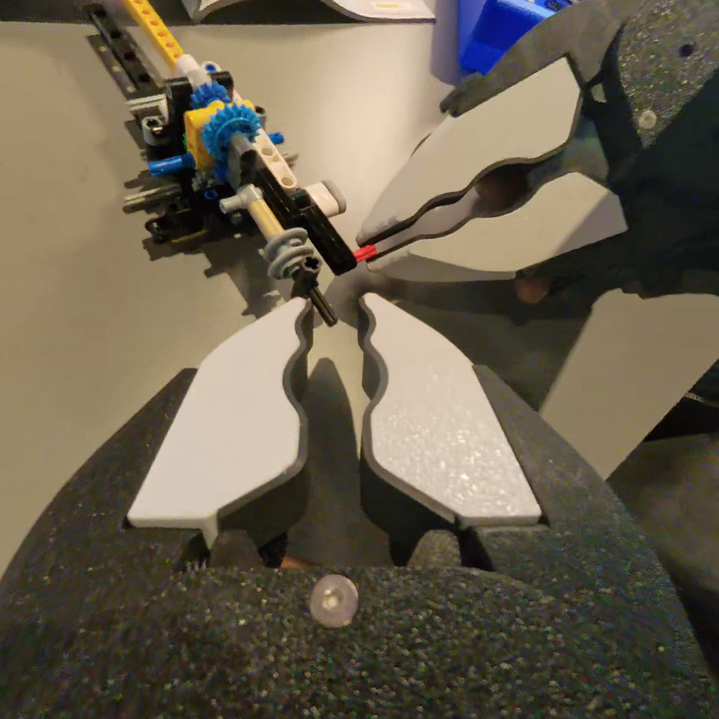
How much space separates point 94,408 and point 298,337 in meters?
0.088

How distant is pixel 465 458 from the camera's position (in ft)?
0.248

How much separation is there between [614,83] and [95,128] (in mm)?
217

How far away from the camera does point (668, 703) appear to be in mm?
50

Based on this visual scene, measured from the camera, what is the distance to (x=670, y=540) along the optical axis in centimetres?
19.5

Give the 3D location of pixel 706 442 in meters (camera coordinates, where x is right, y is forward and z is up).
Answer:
(0.175, 0.216, -0.040)

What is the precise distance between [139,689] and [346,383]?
0.429ft

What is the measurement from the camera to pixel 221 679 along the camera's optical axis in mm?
45

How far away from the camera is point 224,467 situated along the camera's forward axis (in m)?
0.072

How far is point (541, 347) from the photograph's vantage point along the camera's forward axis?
0.212 metres

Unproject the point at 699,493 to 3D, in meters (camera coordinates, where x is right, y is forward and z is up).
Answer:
(0.158, 0.202, -0.061)

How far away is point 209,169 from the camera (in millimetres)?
144

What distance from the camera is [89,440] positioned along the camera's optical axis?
0.440 feet

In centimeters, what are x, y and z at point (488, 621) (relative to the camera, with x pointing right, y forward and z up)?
(1.5, 5.1, -3.1)

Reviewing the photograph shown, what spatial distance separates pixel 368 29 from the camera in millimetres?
269

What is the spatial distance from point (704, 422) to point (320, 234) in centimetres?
24.1
